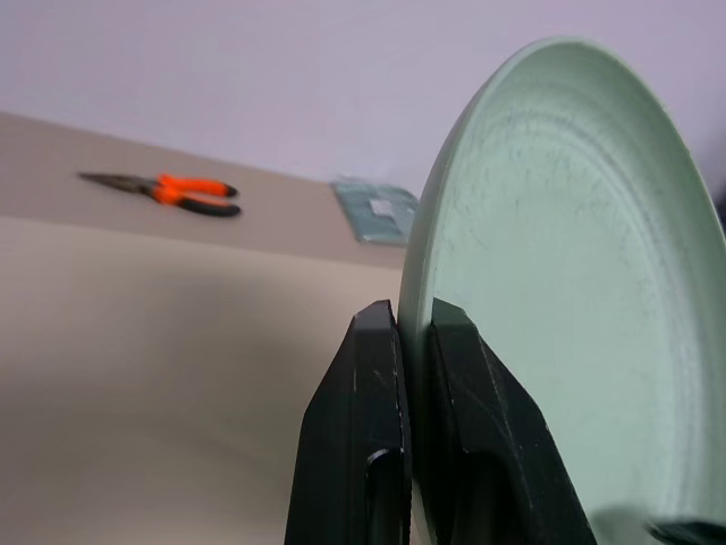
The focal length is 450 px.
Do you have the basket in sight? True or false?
False
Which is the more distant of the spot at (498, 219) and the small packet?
The small packet
